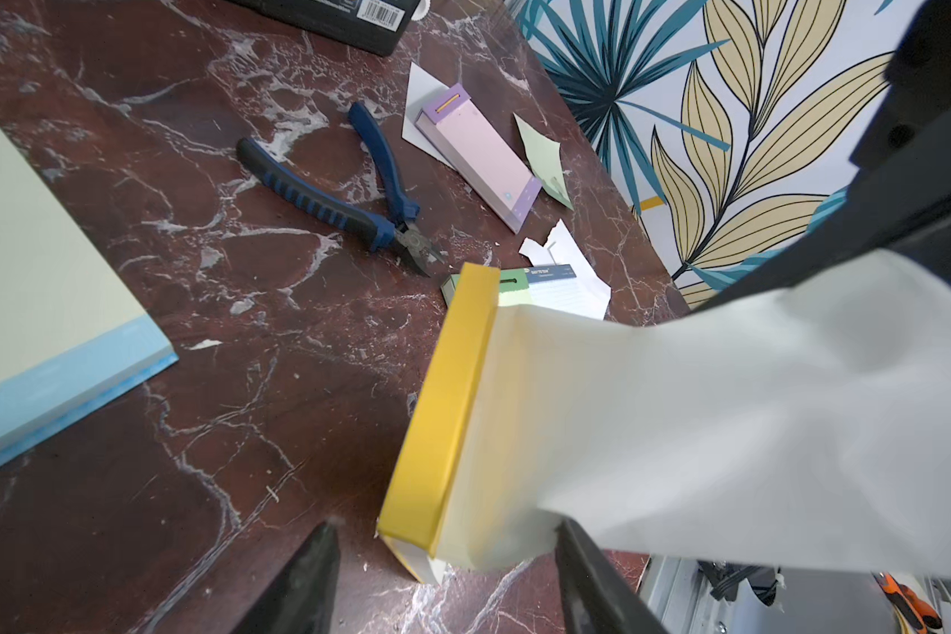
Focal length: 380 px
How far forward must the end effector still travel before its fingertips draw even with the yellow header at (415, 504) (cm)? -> 0.6
